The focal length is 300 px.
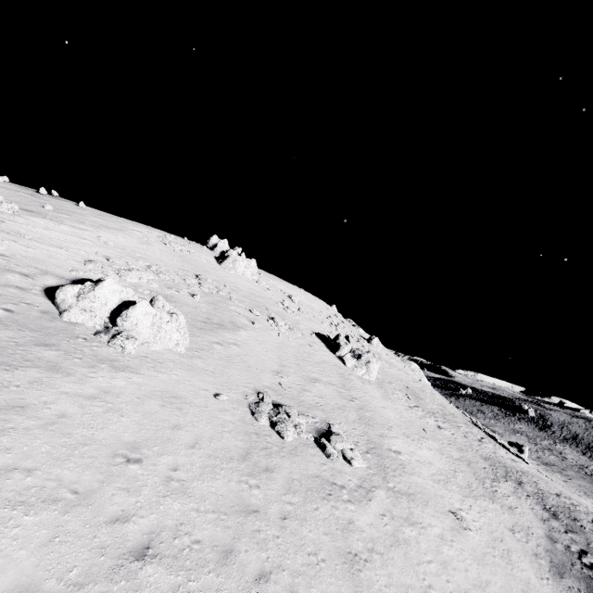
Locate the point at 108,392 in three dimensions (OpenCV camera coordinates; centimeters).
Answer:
(-755, 386, 1194)

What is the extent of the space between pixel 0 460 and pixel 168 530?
478cm

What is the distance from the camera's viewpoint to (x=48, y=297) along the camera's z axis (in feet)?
53.8

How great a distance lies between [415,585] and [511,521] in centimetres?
1269

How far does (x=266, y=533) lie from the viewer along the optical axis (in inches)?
376

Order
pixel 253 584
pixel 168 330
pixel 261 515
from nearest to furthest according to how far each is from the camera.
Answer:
pixel 253 584, pixel 261 515, pixel 168 330

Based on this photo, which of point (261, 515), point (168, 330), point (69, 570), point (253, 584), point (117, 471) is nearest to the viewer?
point (69, 570)

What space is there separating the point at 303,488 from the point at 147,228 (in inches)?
1582

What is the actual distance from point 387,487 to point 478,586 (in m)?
4.71

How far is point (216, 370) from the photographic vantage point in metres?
17.9

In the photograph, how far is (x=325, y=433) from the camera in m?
17.6

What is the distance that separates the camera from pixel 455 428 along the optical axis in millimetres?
32125

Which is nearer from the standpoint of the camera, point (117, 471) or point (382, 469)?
point (117, 471)

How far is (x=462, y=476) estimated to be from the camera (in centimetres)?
2156

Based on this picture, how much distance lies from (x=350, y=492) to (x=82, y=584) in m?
10.5

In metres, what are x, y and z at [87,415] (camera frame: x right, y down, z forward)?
(-7.35, 4.19, 10.43)

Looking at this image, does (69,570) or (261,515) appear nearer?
(69,570)

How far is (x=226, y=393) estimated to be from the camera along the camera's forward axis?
16.2 meters

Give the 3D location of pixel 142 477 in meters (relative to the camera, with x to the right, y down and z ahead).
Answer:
(-4.83, 5.67, 9.28)

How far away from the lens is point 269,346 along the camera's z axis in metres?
26.0

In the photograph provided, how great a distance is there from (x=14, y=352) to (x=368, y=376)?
2968 cm

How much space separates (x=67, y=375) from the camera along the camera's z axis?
38.5 ft

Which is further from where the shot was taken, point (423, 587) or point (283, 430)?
point (283, 430)
